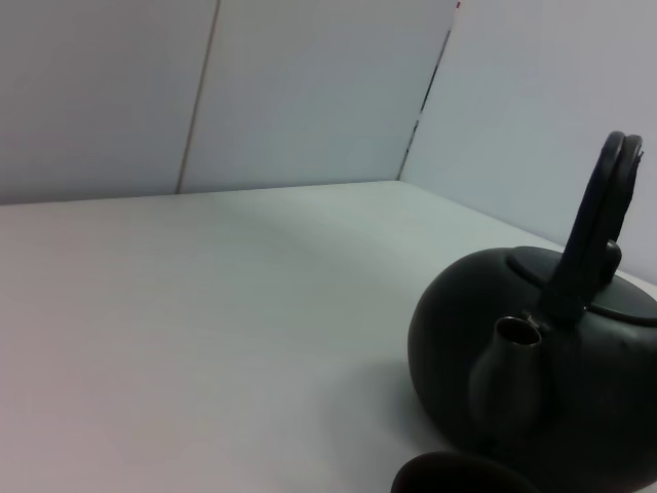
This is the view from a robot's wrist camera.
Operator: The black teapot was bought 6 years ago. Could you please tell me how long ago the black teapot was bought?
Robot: 6 years ago
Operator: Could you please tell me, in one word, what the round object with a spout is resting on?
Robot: Table
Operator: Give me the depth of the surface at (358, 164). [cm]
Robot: around 75.8 cm
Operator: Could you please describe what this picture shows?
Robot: A black teapot with an upright handle sits on a plain white surface, with part of another dark rounded object in front of it and pale panels behind.
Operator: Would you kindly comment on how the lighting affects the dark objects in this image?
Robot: The lighting is soft and rather dim, so the dark objects show little surface detail.
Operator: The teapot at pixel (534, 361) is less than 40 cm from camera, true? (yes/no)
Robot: yes
